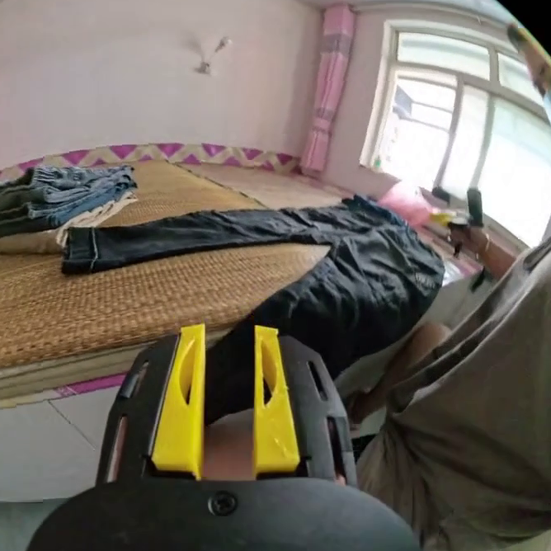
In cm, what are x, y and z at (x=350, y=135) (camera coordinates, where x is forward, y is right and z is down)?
(323.6, 118.7, -214.6)

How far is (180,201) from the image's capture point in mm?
1016

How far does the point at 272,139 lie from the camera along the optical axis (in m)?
3.526

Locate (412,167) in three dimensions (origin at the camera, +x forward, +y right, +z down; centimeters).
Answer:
(281.0, 188.4, -153.3)

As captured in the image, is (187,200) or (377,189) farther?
(377,189)

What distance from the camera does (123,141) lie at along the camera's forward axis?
236.1cm

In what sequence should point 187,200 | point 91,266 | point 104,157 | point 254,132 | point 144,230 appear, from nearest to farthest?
point 91,266 < point 144,230 < point 187,200 < point 104,157 < point 254,132

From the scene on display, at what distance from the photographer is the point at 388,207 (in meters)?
2.230

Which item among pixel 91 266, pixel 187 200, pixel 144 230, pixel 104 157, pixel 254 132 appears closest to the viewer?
pixel 91 266

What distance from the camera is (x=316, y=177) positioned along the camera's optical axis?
3.820 metres

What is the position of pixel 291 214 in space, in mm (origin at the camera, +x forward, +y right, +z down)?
(1083, 77, -282)

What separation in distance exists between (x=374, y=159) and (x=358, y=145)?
30.3 cm

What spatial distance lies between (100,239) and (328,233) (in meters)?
0.855

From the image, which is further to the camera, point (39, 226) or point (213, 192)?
point (213, 192)

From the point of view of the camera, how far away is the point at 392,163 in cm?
301.9

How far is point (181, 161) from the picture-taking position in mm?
2939

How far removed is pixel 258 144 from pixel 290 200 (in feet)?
8.269

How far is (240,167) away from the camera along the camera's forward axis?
3.103 meters

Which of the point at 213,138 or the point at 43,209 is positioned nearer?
the point at 43,209

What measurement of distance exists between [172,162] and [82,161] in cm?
121.1

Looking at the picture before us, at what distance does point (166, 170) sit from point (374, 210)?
1.822m

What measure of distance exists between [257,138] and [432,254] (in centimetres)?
315.5

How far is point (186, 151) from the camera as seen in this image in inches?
114.62
